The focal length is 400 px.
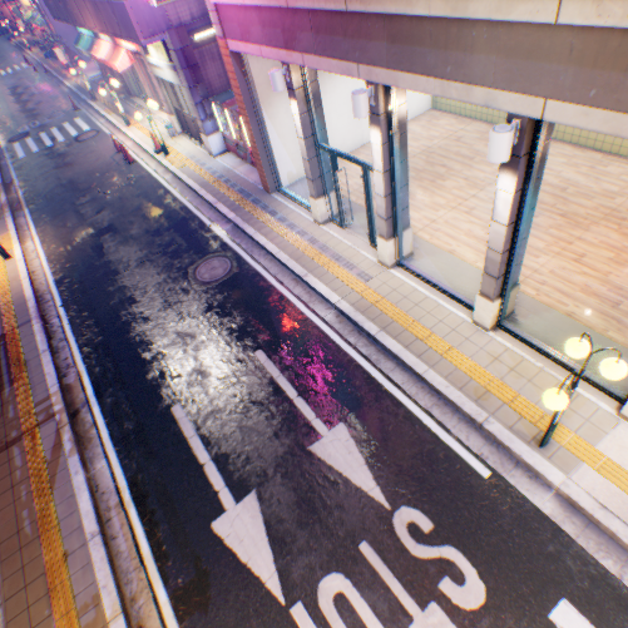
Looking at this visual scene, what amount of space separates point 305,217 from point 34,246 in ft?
33.9

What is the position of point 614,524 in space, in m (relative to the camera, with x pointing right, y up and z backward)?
(4.19, -2.94, -5.58)

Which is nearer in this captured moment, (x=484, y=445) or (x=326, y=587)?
(x=326, y=587)

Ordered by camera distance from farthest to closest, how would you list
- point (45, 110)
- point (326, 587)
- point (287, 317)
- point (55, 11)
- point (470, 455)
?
point (45, 110) > point (55, 11) > point (287, 317) > point (470, 455) > point (326, 587)

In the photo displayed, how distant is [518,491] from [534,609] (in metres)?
1.52

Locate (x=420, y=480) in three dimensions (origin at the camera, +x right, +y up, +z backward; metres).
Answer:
(1.77, -2.78, -6.66)

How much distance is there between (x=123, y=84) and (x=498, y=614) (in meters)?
30.2

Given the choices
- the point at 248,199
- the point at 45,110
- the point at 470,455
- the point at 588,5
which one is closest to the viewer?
the point at 588,5

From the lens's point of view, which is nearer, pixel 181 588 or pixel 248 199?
pixel 181 588

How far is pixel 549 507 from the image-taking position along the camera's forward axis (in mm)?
6044

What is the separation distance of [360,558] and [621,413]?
188 inches

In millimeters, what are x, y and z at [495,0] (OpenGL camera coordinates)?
(2071, 3571, -4614)

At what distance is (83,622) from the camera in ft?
19.6

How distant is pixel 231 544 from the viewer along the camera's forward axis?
653cm

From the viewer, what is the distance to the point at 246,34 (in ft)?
31.2

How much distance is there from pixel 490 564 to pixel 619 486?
7.29 feet

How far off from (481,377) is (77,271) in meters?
12.5

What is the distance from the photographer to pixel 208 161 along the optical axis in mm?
16454

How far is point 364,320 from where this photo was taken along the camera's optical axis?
901 centimetres

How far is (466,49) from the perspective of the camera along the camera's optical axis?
5.33 meters

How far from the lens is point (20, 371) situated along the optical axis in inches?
393

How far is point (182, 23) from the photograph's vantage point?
44.7 ft

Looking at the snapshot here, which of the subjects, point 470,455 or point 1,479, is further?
point 1,479
